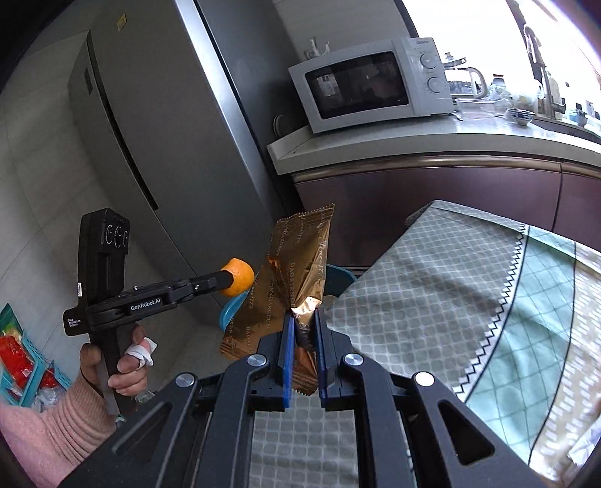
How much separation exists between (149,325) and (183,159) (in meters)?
1.060

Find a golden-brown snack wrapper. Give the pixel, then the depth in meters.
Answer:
(296, 263), 0.139 meters

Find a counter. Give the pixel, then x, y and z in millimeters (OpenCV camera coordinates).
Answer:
(413, 143), at (229, -239, 390)

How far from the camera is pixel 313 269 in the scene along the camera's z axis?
0.132 m

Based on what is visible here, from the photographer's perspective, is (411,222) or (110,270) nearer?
(110,270)

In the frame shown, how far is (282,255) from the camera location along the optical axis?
149 millimetres

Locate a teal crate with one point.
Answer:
(21, 357)

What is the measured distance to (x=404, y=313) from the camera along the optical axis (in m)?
0.200

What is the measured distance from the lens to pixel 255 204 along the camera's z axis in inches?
21.69

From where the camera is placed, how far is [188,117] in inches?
17.01

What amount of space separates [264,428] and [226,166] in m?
0.526

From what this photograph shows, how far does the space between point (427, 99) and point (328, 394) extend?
27.43 inches

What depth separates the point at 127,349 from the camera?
16.8 centimetres

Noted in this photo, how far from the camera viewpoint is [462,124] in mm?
382

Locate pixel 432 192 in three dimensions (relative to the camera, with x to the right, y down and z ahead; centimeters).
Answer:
(29.3, -15.1, 44.3)

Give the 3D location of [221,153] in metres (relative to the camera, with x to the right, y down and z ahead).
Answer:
(-0.189, -0.252, 0.479)

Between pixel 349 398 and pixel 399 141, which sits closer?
pixel 349 398

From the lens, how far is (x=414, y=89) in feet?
1.397

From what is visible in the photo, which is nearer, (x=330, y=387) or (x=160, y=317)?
(x=330, y=387)

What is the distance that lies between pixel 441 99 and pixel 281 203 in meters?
0.555

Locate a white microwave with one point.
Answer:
[372, 83]

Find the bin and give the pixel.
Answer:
(229, 317)

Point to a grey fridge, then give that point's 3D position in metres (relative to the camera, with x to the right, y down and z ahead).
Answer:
[150,132], at (-0.449, -0.379, 0.496)
